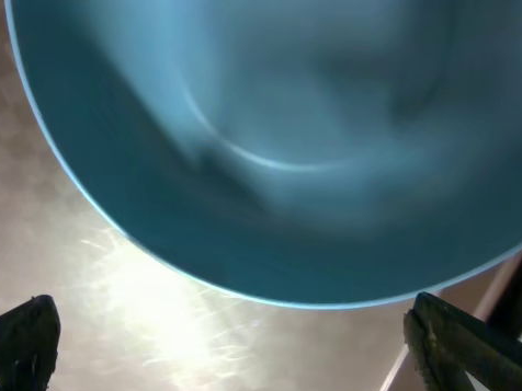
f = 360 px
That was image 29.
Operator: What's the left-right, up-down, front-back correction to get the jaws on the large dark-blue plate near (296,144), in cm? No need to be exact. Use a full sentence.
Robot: My fingers reach the large dark-blue plate near (296,144) once I move 3 centimeters right, 3 centimeters up and 9 centimeters forward.
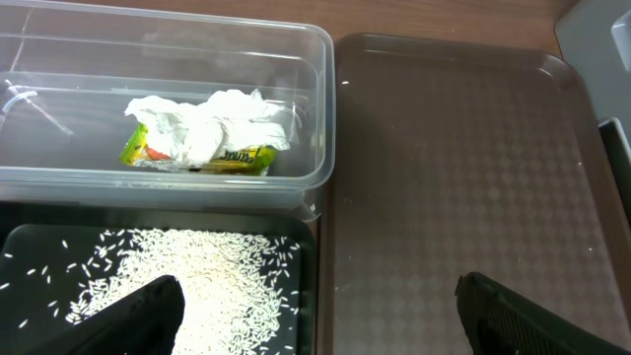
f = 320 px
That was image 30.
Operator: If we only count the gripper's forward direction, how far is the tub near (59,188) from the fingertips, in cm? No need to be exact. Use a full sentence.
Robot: The approach-axis offset between the TCP and the tub near (59,188) is 12 centimeters.
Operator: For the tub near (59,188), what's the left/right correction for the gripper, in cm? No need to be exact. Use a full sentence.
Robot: The left/right displacement of the tub near (59,188) relative to the tool tip is 18 centimeters left.
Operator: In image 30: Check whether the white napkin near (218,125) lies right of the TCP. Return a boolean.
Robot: False
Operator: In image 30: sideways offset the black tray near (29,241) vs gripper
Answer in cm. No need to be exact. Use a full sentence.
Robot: The off-center distance of the black tray near (29,241) from the gripper centerline is 24 centimeters left.
